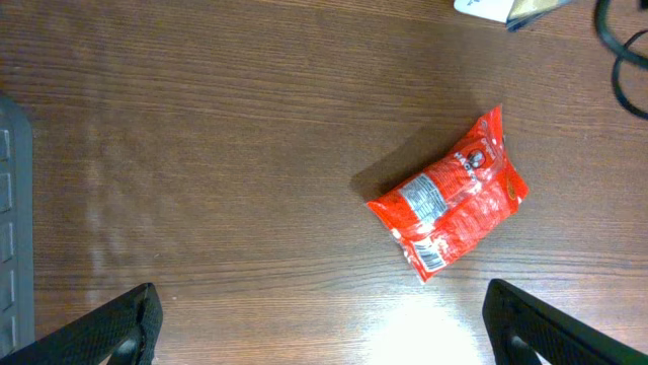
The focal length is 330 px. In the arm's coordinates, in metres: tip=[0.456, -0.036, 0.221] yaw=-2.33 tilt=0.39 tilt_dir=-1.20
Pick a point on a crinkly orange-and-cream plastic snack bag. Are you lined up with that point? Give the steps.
Crinkly orange-and-cream plastic snack bag: at (439, 212)
Going straight down, the gripper lands at: (283, 194)
Gap right in the image ≈ 0.146 m
Gap up in the image ≈ -0.014 m
Image right, in the arm's axes = (cos(yaw), sin(yaw)) = (cos(-2.33), sin(-2.33)) = (-0.688, -0.725)
Image up, in the arm's axes = (-sin(yaw), cos(yaw)) = (0.725, -0.688)
Move = gap right · image right + gap up · image up = 0.146 · (-0.688, -0.725) + (-0.014) · (0.725, -0.688) = (-0.111, -0.096) m
Goal = tip + move = (0.456, -0.036) + (-0.111, -0.096) = (0.345, -0.132) m
Distance to move = √((-0.111)² + (-0.096)²) = 0.147 m
Lined up (within 0.02 m)? 0.147 ≥ 0.02, so no
